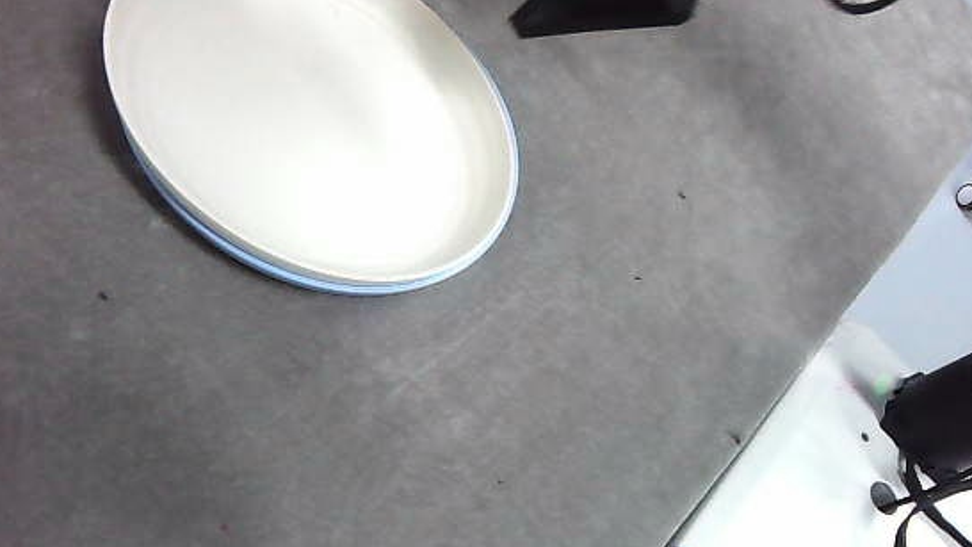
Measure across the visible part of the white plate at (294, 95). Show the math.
Physical size ≈ 19.5 cm
Edge pixels: (123, 121), (510, 121)
Size in the image = 510 − 123 = 387 px
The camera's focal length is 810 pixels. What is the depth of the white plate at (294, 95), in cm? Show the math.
Distance from the camera = focal length × physical size / size in the image = 810 × 19.5 / 387 = 40.8 cm
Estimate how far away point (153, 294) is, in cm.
35.0
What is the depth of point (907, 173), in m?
0.63
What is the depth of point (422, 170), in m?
0.44
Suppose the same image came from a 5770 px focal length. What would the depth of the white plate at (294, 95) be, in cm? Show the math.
Distance from the camera = focal length × physical size / size in the image = 5770 × 19.5 / 387 = 290.7 cm
